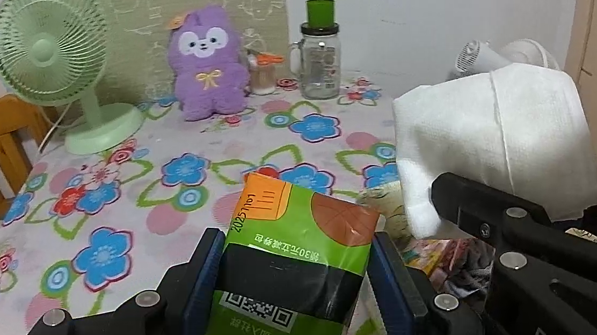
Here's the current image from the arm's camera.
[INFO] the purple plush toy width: 139 mm.
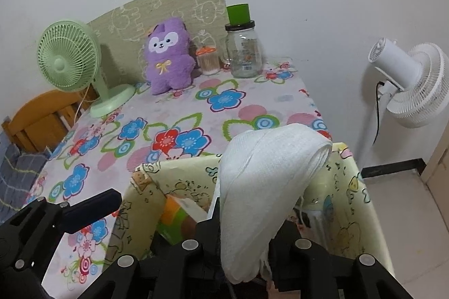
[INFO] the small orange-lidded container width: 60 mm.
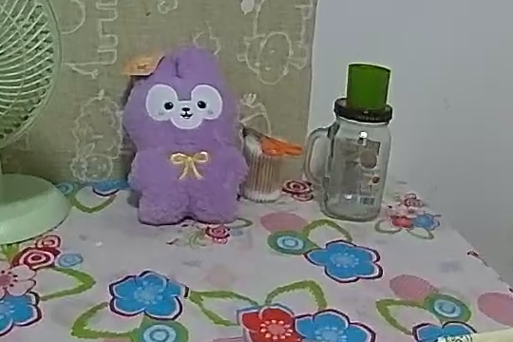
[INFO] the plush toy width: 132 mm.
